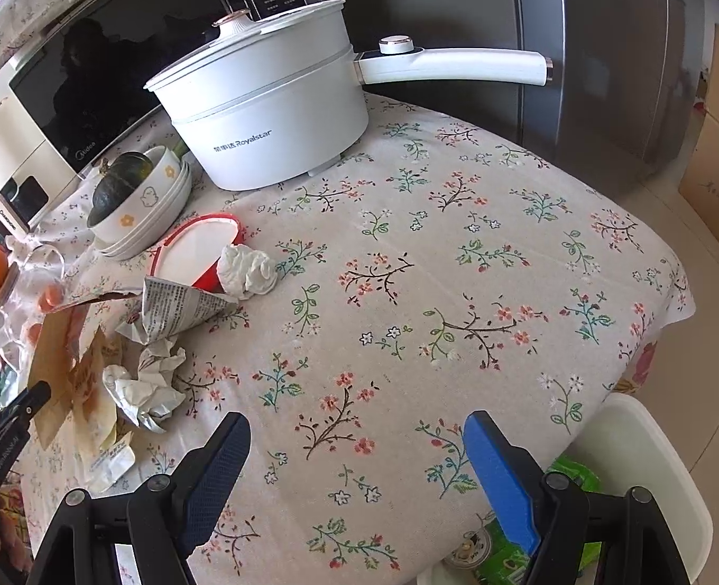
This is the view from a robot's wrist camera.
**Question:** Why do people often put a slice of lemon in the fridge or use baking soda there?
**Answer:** They do it to help reduce unpleasant smells.

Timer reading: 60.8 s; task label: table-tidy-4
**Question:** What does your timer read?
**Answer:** The timer reads 60.8 s.

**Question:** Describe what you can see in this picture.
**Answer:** A table with a flowered cloth holds a white electric pot, some stacked bowls and crumpled paper, with a pale bin beside it and an open gripper in front.

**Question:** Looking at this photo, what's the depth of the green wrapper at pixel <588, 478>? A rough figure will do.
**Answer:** 24 cm

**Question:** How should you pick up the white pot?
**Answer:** By its long handle, keeping it level.

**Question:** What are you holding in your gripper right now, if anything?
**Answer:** Nothing, it's empty.

